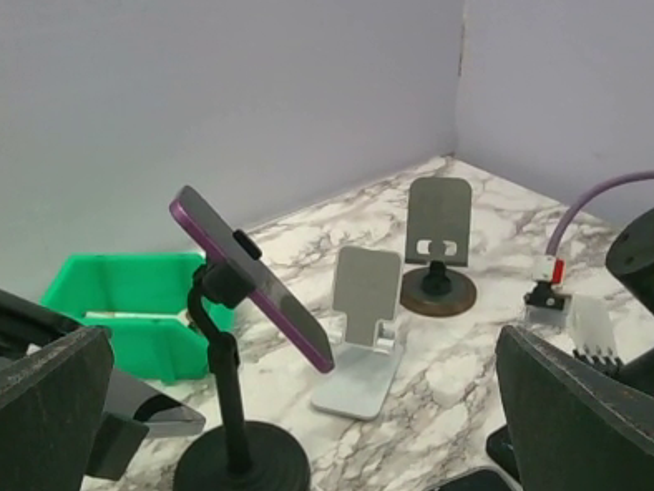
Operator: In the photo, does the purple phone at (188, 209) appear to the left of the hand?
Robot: Yep.
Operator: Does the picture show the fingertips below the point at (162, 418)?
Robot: Nope.
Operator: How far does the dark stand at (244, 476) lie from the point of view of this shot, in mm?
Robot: 520 millimetres.
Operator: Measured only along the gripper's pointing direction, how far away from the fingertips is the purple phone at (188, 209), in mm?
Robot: 190 millimetres.
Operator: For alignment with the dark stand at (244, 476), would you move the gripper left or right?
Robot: Left.
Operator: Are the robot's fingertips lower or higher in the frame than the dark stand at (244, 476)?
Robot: Higher.
